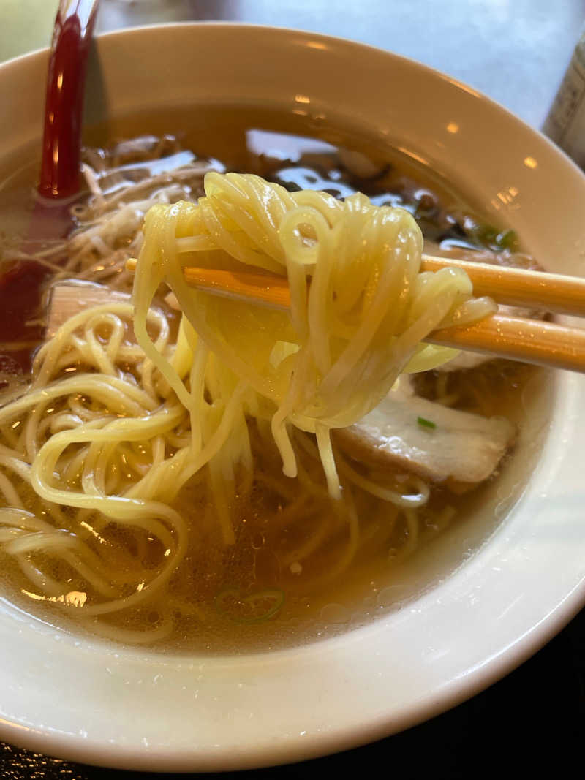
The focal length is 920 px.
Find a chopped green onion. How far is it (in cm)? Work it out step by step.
Location: (248, 605)
Endpoints: (215, 607), (283, 603)
Apparent size = √((283 − 215)² + (607 − 603)²) = 68 px
True size ≈ 1.8 cm
Depth = focal length × true size / apparent size = 920 × 1.8 / 68 = 24.4 cm
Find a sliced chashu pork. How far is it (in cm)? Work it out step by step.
Location: (427, 442)
Endpoints: (335, 431), (506, 449)
Apparent size = √((506 − 335)² + (449 − 431)²) = 172 px
True size ≈ 5.3 cm
Depth = focal length × true size / apparent size = 920 × 5.3 / 172 = 28.3 cm
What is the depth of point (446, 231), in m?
0.336
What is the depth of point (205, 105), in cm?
36.1
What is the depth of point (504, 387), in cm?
30.0
